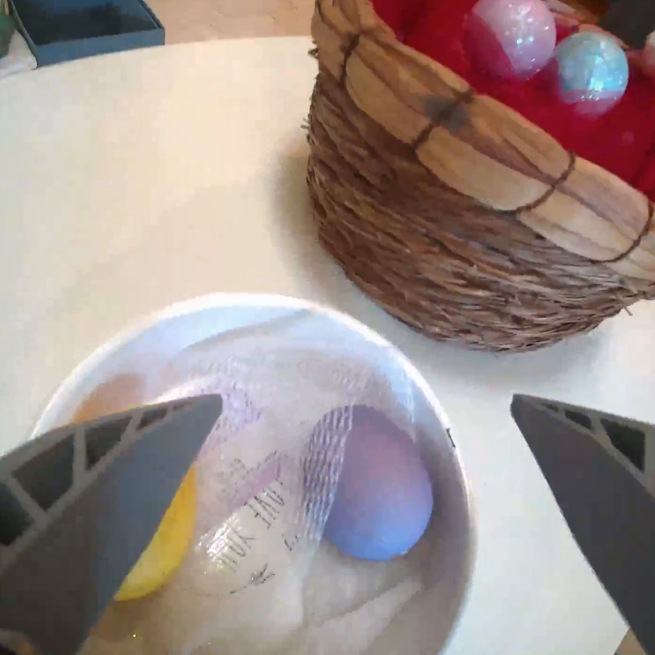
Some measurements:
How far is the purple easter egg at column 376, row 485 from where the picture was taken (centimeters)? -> The depth is 14.6 centimeters.
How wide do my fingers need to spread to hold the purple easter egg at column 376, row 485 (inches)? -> The purple easter egg at column 376, row 485: about 1.3 inches.
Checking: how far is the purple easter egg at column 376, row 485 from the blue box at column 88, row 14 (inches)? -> My estimate is 62.3 inches.
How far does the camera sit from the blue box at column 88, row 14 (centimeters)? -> Somewhere near 119.9 centimeters.
